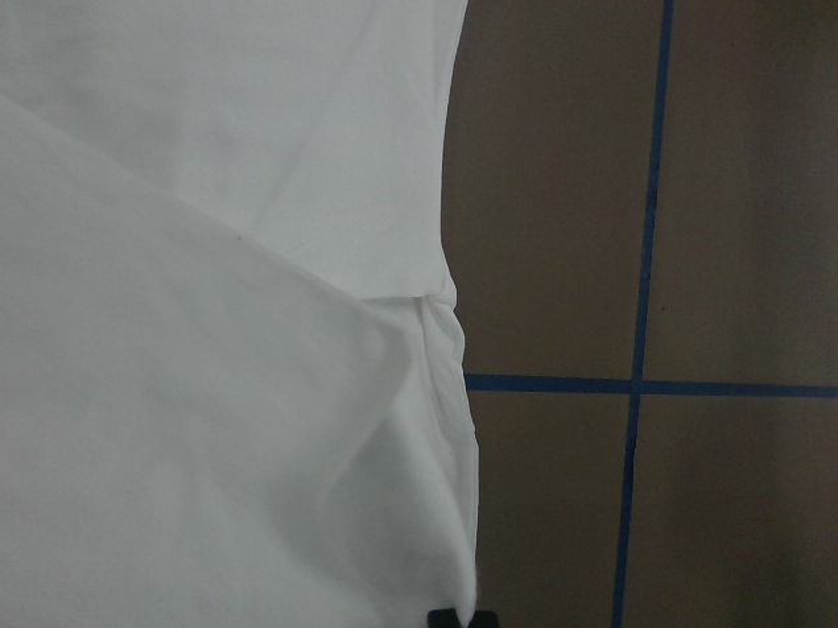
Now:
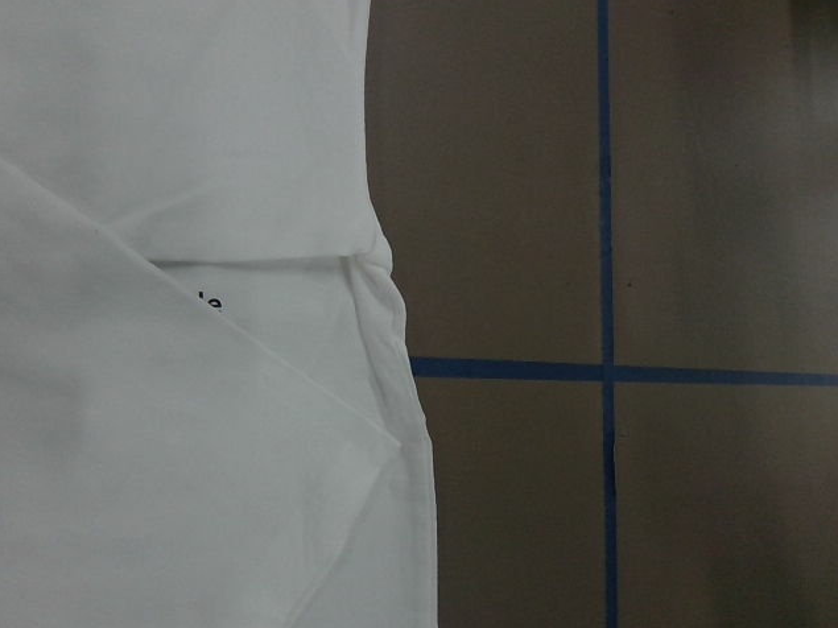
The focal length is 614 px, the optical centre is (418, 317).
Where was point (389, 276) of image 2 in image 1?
[453, 310]
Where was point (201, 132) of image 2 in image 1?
[309, 196]
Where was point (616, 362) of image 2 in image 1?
[644, 377]
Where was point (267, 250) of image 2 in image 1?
[356, 291]
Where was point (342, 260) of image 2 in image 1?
[416, 299]
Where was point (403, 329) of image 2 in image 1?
[461, 354]
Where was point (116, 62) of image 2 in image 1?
[246, 142]
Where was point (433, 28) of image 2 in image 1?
[504, 85]
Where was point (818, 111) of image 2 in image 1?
out of view
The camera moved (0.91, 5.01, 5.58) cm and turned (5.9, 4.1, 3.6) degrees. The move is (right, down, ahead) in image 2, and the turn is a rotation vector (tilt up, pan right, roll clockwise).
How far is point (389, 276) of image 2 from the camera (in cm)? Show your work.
Match in image 1: (453, 310)
Lens distortion: small
With the camera's turn undone = (453, 310) rotated by (-5.9, -4.1, -3.6) degrees = (411, 373)
Disparity in y = 373 - 276 = 97 px
Pixels from centre = 373 - 317 = 56 px
Depth = (focal length * move down - pixels from centre * move ahead) / disparity = (614 * 5.01 - 56 * 5.58) / 97 = (3076.14 - 312.48) / 97 = 2763.66 / 97 = 28.5 cm
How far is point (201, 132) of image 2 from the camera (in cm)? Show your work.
Match in image 1: (309, 196)
Lens distortion: small
With the camera's turn undone = (309, 196) rotated by (-5.9, -4.1, -3.6) degrees = (259, 268)
Disparity in y = 268 - 132 = 136 px
Pixels from centre = 268 - 317 = -49 px
Depth = (focal length * move down - pixels from centre * move ahead) / disparity = (614 * 5.01 - (-49) * 5.58) / 136 = (3076.14 - (-273.42)) / 136 = 3349.56 / 136 = 24.6 cm
